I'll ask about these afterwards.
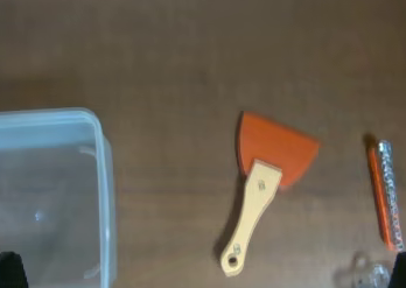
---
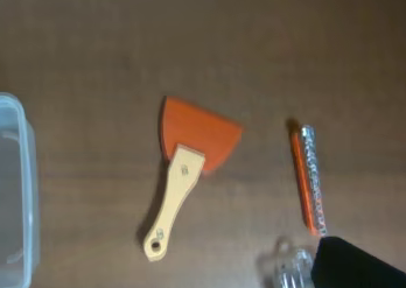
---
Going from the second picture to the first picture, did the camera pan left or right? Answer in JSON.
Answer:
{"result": "left"}
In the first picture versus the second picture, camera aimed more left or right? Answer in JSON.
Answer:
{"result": "left"}
